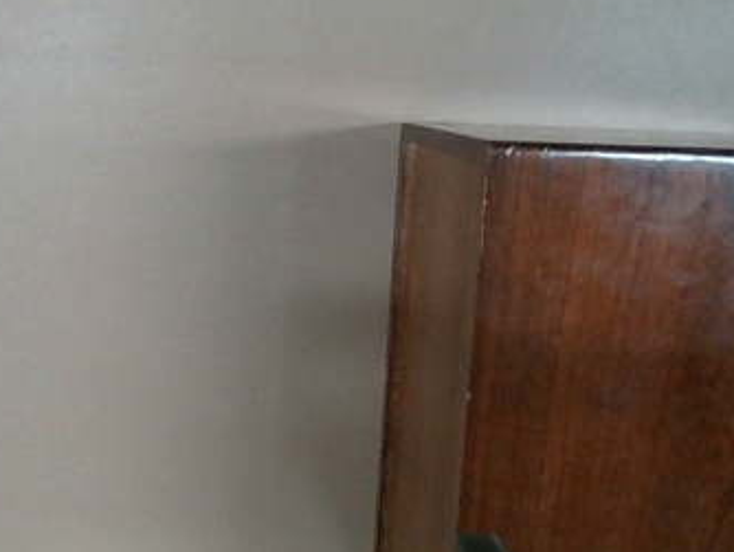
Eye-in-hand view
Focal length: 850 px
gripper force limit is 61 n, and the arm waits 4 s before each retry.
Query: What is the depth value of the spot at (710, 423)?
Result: 16.2 in
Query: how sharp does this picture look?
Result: it's pretty soft and a bit grainy, without much fine detail.
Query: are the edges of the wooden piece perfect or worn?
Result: they're a bit worn, with small light chips along them.
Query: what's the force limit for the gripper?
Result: 61 n
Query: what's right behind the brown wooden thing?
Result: a plain greyish surface
